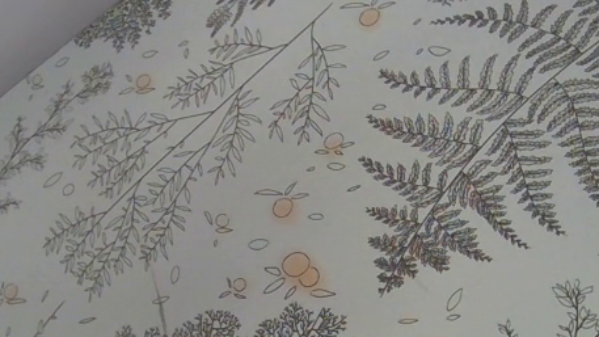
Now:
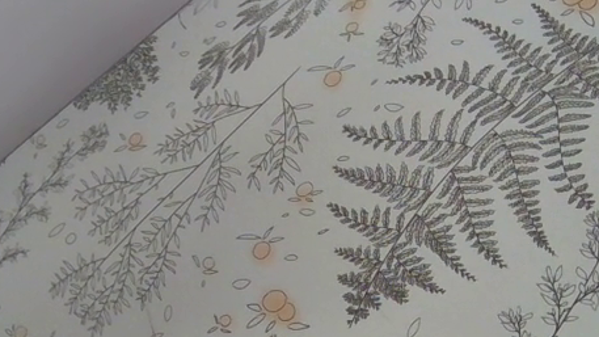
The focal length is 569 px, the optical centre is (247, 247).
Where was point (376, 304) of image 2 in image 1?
[412, 272]
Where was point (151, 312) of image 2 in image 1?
[156, 273]
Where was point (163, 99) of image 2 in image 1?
[175, 36]
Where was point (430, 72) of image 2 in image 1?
[482, 12]
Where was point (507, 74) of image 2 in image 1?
[573, 15]
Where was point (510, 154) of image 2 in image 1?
[573, 106]
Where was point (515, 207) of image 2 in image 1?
[577, 167]
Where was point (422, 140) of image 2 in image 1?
[471, 89]
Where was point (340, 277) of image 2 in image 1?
[371, 240]
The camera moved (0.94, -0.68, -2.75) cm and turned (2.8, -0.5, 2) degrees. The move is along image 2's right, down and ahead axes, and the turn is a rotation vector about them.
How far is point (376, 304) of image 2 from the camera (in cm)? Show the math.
Match in image 1: (412, 272)
Lens distortion: small
With the camera's turn undone = (412, 272) rotated by (-2.8, 0.5, -2) degrees = (419, 294)
Shift in x = 419 - 376 = 43 px
Pixels from centre = 419 - 247 = 172 px
Depth = (focal length * move right - pixels from centre * move ahead) / shift = (569 * 0.94 - 172 * (-2.75)) / 43 = (534.86 - (-473)) / 43 = 1007.86 / 43 = 23.4 cm
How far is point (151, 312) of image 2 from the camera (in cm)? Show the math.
Match in image 1: (156, 273)
Lens distortion: small
With the camera's turn undone = (156, 273) rotated by (-2.8, 0.5, -2) degrees = (162, 304)
Shift in x = 162 - 151 = 11 px
Pixels from centre = 162 - 247 = -85 px
Depth = (focal length * move right - pixels from centre * move ahead) / shift = (569 * 0.94 - (-85) * (-2.75)) / 11 = (534.86 - 233.75) / 11 = 301.11 / 11 = 27.4 cm
